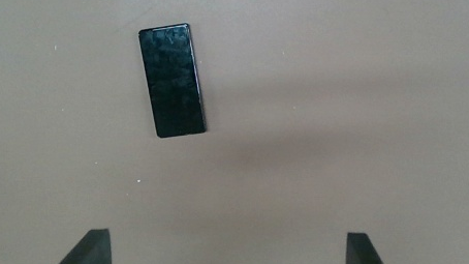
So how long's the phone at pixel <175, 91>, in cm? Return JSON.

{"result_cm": 15.5}

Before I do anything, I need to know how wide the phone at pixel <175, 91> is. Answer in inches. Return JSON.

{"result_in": 2.8}

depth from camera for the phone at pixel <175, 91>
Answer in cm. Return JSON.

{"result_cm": 57.2}

